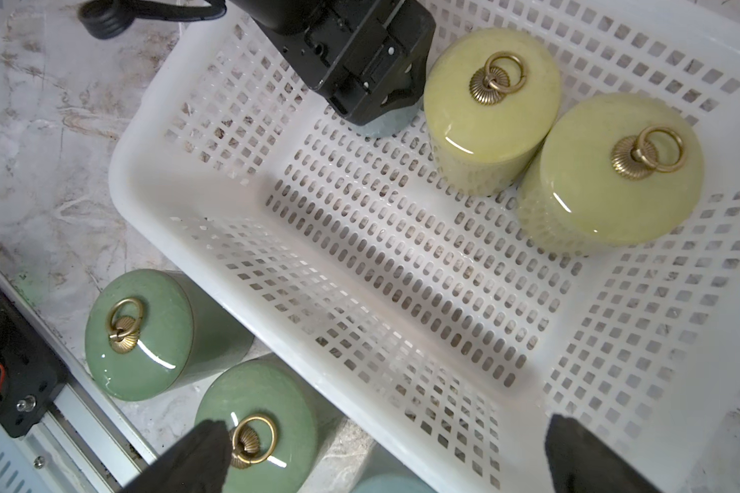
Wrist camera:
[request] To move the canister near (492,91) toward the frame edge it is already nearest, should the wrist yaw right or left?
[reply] left
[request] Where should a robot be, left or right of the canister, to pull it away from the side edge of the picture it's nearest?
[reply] left
